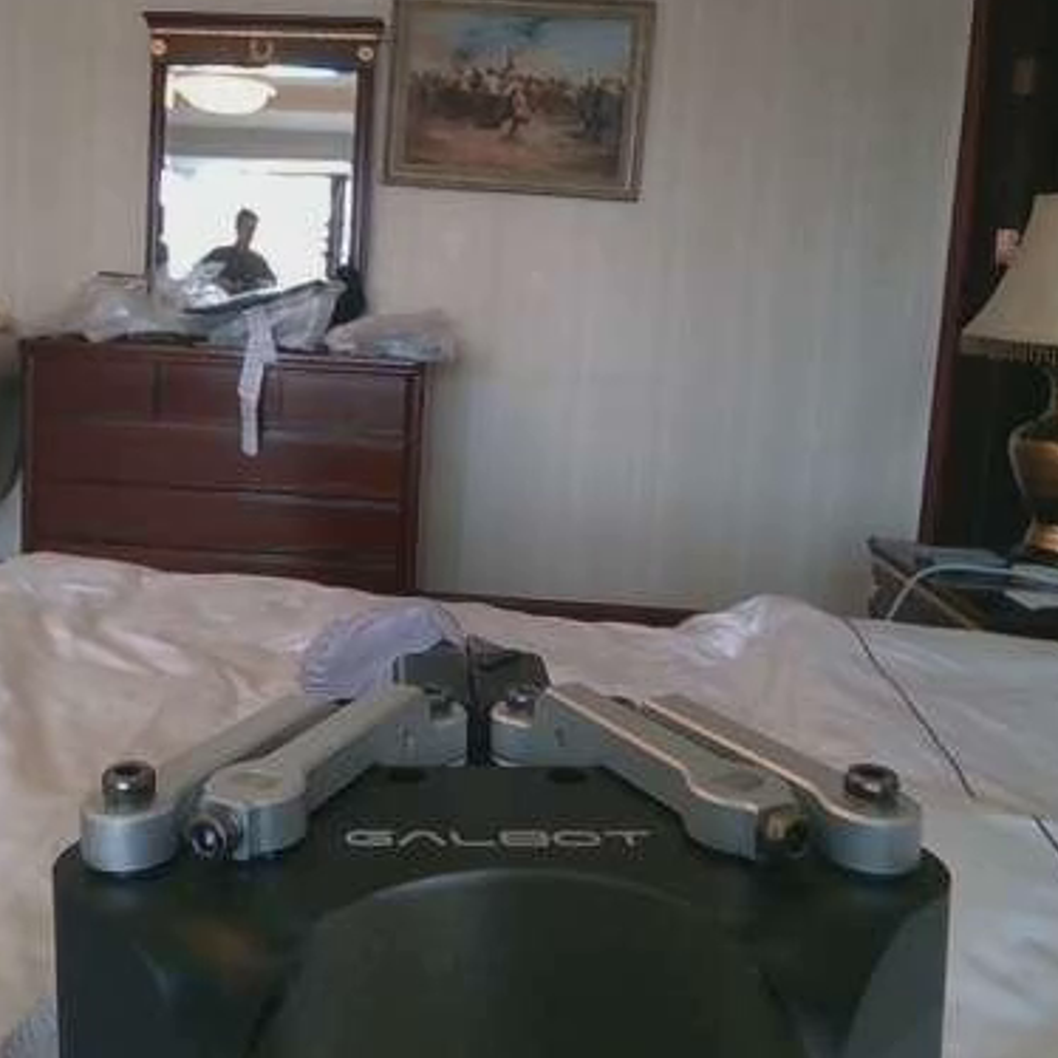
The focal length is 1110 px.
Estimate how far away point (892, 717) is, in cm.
115.6
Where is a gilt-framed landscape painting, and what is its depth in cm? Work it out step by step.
Location: (516, 83)
Edge pixels: (392, 86), (643, 101)
Span in the image = sqrt((643 - 392)**2 + (101 - 86)**2) = 251 px
Real span ~ 78.9 cm
Depth = focal length * real span / span in the image = 1110 * 78.9 / 251 = 348.9 cm
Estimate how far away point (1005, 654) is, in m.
1.394
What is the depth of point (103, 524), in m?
3.224
